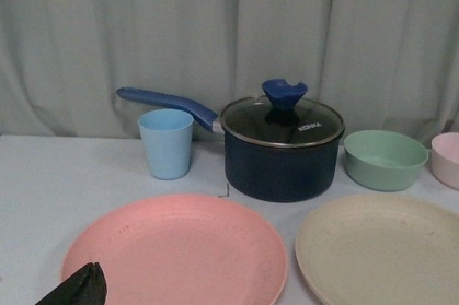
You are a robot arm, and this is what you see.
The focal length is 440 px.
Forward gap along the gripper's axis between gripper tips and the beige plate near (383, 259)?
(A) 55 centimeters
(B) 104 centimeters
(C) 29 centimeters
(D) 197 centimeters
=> C
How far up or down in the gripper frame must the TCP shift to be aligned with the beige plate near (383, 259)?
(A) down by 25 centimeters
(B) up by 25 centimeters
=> A
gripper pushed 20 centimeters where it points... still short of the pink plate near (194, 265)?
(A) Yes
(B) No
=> A
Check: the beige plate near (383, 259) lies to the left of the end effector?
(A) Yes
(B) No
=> B
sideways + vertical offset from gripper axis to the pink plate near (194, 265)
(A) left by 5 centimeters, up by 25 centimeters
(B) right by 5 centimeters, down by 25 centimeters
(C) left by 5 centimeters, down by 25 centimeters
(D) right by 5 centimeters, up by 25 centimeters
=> C
